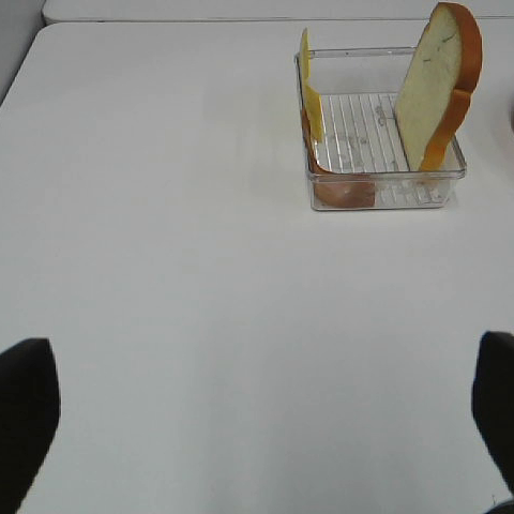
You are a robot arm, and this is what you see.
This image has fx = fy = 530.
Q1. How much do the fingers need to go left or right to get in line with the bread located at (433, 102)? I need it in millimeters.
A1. 151 mm right.

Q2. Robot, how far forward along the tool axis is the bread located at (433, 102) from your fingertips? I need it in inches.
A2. The bread located at (433, 102): 14.5 in.

